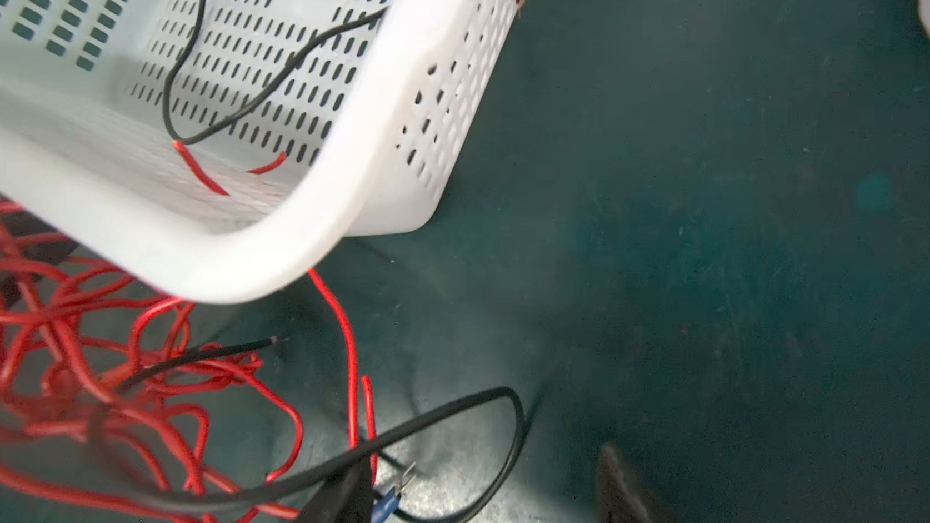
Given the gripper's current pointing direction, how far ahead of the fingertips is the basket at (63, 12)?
Roughly 21.4 cm.
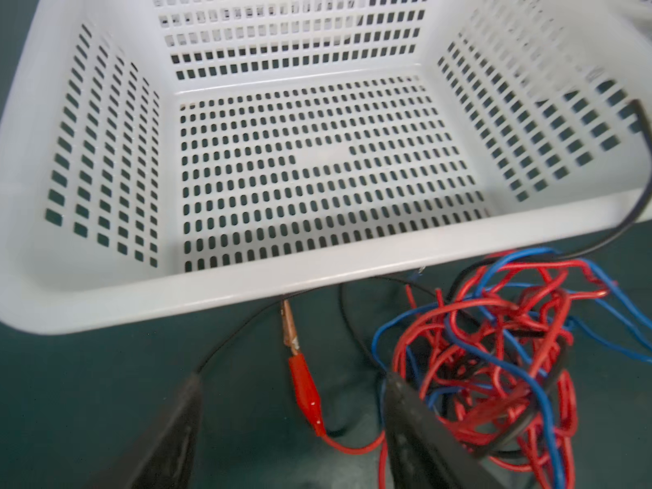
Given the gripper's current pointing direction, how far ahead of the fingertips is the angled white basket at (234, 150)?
Roughly 19.6 cm.
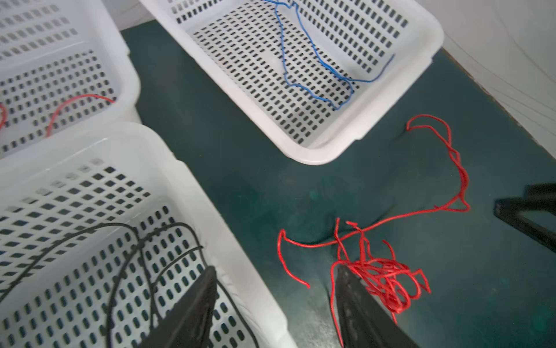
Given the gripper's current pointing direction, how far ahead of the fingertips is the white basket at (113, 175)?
Roughly 10.3 cm.
